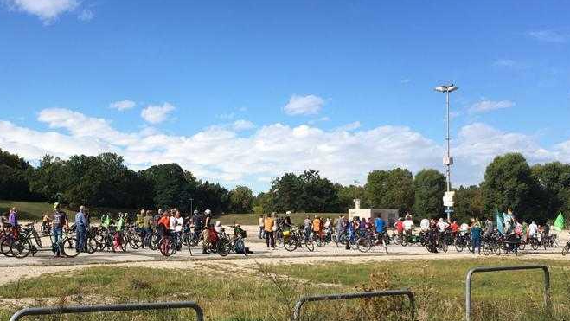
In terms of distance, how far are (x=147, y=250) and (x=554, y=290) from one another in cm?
1681

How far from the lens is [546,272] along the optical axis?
32.9ft

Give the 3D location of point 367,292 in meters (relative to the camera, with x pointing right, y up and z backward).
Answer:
(0.95, -1.54, -7.17)

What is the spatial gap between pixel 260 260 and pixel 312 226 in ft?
33.0

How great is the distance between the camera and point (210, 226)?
23.6 metres

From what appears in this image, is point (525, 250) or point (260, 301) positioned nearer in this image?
point (260, 301)

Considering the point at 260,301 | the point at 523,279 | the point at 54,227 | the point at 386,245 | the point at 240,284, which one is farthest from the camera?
the point at 386,245

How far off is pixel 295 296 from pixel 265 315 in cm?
43

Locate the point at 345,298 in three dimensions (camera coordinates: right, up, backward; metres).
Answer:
(0.68, -1.56, -6.97)

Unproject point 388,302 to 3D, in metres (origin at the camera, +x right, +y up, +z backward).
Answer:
(1.26, -1.74, -7.57)

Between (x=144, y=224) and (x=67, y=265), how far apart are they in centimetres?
844

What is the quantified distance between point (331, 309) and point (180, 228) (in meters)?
17.5

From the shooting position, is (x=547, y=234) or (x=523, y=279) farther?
(x=547, y=234)

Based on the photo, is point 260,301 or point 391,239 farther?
point 391,239

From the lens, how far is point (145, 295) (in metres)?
11.0

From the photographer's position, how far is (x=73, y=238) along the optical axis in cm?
2038

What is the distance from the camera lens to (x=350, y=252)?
28.0 m

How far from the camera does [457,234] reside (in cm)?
3278

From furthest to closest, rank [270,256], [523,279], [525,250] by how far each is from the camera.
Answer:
[525,250] > [270,256] > [523,279]

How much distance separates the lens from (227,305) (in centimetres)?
977

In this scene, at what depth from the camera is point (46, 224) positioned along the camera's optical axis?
23.0 metres

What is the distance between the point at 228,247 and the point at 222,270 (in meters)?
5.92

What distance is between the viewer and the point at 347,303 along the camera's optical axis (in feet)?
23.4
